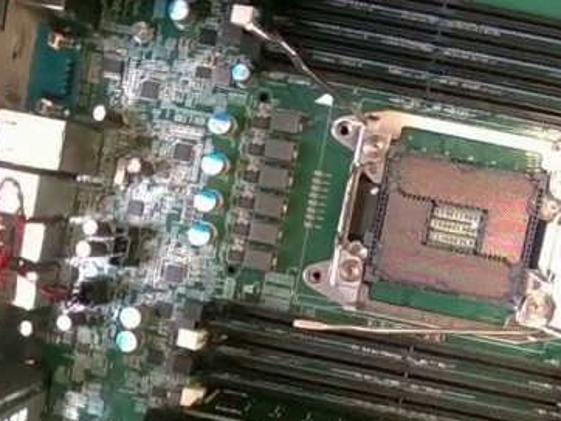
Prompt: Say how far the open processor socket located at (x=454, y=226) is from the spot at (x=213, y=73). (in mm) Roughly is fine.
Response: 108

Prompt: Estimate the distance from the camera to the open processor socket located at (x=454, y=226). (in mm) Roughly is fine.
Response: 222

Prompt: Report the depth value at the spot at (x=213, y=333). (in mm) Roughly is fine.
Response: 230

Prompt: So how far away from us is the spot at (x=213, y=73) in this picture in mm? Roughly is fine.
Response: 239

Prompt: Find the depth of the spot at (x=227, y=307). (in mm) Roughly is fine.
Response: 230

